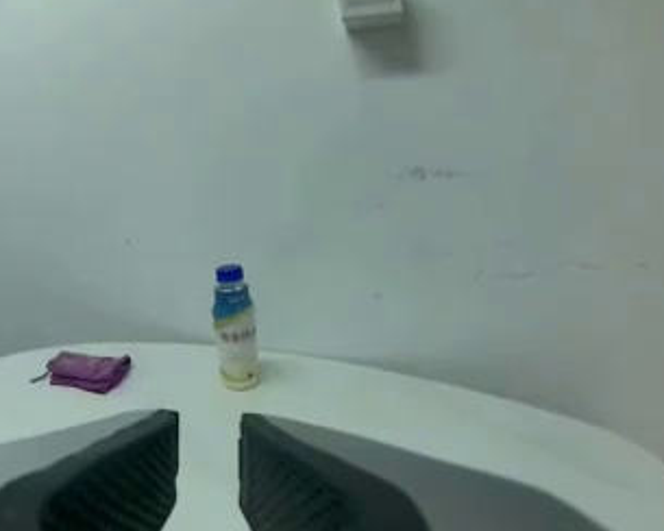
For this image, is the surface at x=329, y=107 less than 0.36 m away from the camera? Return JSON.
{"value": false}
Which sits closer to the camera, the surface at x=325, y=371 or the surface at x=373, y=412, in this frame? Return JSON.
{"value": "surface at x=373, y=412"}
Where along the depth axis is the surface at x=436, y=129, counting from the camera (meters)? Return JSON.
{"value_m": 0.501}
